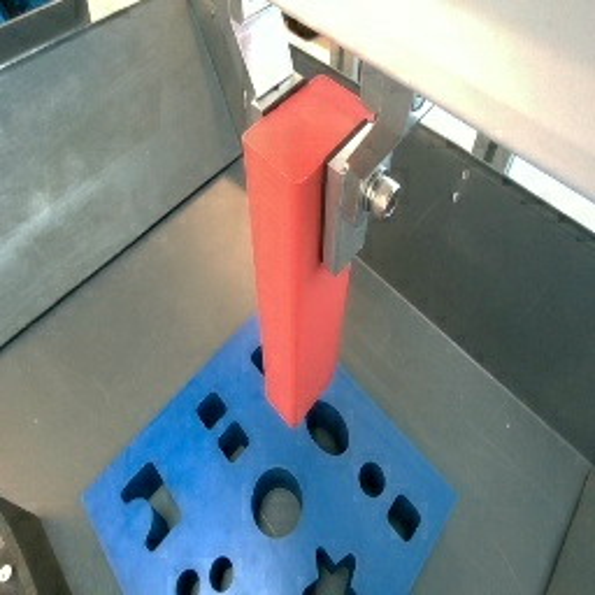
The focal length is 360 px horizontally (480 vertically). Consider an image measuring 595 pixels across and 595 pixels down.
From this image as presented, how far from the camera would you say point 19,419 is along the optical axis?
39.0 cm

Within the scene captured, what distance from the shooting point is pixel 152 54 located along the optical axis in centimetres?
50.2

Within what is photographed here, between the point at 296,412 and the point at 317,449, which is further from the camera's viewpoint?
the point at 317,449

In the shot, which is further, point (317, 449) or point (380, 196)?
point (317, 449)

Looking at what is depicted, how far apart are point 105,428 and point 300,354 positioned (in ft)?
0.998

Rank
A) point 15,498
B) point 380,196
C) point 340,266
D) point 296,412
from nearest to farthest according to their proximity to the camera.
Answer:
point 380,196
point 340,266
point 296,412
point 15,498

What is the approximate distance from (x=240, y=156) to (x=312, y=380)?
1.460 ft

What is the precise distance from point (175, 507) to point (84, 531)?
8.8cm

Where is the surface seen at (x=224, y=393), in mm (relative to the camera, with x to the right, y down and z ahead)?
(-64, 70, 348)

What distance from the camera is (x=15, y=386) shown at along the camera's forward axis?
1.336 ft

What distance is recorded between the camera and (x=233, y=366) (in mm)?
361

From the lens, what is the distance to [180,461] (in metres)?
0.320

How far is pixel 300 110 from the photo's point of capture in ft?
0.399

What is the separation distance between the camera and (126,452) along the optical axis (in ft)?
1.063

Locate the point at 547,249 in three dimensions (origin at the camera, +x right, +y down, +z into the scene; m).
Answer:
(0.235, -0.033, 0.329)

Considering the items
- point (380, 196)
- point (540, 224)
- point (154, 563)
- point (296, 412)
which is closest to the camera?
point (380, 196)

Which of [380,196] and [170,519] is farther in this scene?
[170,519]

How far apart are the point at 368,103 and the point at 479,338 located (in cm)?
35.6

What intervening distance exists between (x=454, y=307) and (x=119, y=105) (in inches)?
18.48

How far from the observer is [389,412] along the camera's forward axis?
39.0 centimetres

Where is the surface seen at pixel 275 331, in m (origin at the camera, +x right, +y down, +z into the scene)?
(-0.007, 0.012, 0.170)

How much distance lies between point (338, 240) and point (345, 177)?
2.2 centimetres

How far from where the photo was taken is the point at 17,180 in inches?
16.92
